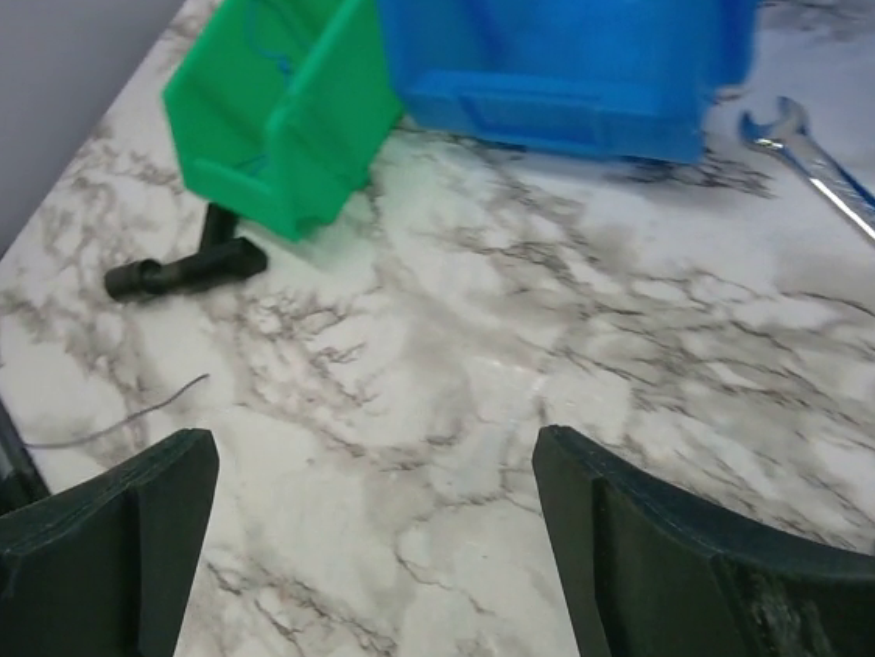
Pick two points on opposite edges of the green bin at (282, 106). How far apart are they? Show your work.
Physical size ≈ 13.2 cm
Edges: (195, 45), (384, 137)
Size in the image = √((384 − 195)² + (137 − 45)²) = 210 px
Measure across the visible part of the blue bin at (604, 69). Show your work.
Physical size ≈ 16.8 cm
Edges: (390, 72), (746, 72)
Size in the image = 746 − 390 = 356 px
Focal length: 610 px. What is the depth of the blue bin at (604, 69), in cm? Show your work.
Distance = focal length × physical size / size in the image = 610 × 16.8 / 356 = 28.8 cm
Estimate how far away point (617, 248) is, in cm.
28.7
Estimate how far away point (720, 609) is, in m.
0.066
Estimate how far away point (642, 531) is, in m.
0.088
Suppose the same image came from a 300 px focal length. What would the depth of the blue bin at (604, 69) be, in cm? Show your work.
Distance = focal length × physical size / size in the image = 300 × 16.8 / 356 = 14.2 cm
